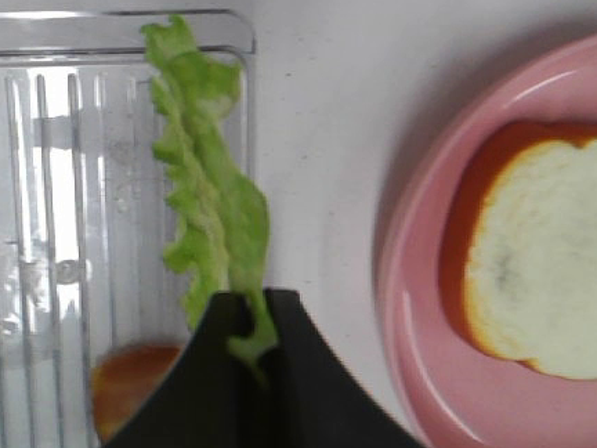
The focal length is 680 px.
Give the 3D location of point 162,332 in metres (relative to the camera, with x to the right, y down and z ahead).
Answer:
(-0.056, 0.044, 0.280)

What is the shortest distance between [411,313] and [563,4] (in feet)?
0.456

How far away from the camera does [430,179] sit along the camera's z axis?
25.6 centimetres

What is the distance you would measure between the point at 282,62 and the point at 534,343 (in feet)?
0.494

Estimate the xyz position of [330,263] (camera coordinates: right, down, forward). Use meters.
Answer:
(0.013, 0.016, 0.289)

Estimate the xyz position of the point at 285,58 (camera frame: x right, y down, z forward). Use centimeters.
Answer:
(-0.5, -6.4, 26.1)

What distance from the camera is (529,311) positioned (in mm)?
284

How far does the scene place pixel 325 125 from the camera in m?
0.272

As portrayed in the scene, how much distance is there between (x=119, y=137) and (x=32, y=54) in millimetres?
43

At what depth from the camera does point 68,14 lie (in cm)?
23.8

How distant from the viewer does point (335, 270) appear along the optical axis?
29.1 cm

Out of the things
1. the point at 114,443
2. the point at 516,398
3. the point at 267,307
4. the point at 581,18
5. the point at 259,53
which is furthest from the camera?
the point at 516,398

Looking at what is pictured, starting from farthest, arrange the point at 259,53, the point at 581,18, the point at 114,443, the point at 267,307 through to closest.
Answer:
the point at 581,18
the point at 259,53
the point at 267,307
the point at 114,443

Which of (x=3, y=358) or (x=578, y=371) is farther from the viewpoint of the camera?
(x=578, y=371)

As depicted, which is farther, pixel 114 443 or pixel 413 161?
pixel 413 161

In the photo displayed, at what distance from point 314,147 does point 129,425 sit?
20.4cm

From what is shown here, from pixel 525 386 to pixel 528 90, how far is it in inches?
5.14

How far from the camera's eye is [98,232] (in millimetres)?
263

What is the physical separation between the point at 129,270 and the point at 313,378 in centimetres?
19.3

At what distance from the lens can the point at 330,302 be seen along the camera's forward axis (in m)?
0.294

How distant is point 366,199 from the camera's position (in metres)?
0.285

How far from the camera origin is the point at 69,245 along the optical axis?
0.262 m

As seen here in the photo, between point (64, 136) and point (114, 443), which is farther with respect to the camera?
point (64, 136)
